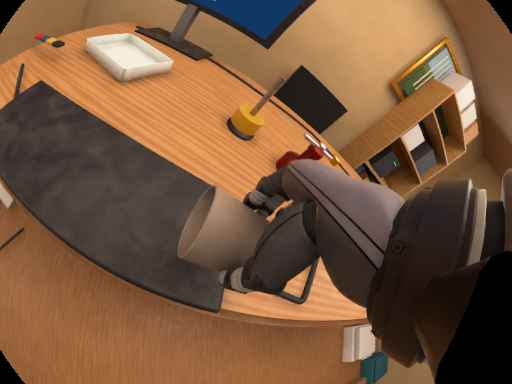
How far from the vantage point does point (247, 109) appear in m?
0.488

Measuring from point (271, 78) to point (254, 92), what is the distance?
751mm

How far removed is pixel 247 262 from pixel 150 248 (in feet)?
0.596

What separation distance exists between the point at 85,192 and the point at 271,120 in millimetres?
691

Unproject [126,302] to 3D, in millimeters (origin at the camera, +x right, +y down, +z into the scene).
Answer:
(-626, 534, 601)

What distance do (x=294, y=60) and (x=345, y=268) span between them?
1.616 metres

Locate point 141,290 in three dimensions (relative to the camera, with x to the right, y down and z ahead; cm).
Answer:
(-18.4, 15.8, 22.0)

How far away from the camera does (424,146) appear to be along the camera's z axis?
120.3 centimetres

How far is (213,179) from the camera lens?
1.211ft

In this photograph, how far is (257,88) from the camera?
2.806ft

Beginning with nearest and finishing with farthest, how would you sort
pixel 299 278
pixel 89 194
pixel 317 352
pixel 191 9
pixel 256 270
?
1. pixel 256 270
2. pixel 89 194
3. pixel 299 278
4. pixel 191 9
5. pixel 317 352

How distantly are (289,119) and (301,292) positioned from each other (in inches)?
31.32

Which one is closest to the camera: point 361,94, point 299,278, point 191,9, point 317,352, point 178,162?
point 178,162

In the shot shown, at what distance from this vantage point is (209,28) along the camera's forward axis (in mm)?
1028

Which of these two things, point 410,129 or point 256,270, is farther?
point 410,129

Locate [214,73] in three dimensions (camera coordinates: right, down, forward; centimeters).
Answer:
(-18.0, -51.4, 65.6)

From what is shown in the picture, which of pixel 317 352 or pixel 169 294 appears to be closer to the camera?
pixel 169 294

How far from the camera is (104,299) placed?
0.534 metres

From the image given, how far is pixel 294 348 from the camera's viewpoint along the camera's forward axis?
3.163 ft

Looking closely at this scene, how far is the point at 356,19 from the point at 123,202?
5.879ft

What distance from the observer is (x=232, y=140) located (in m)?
0.478

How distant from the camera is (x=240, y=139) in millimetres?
504

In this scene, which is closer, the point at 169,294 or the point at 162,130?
the point at 169,294
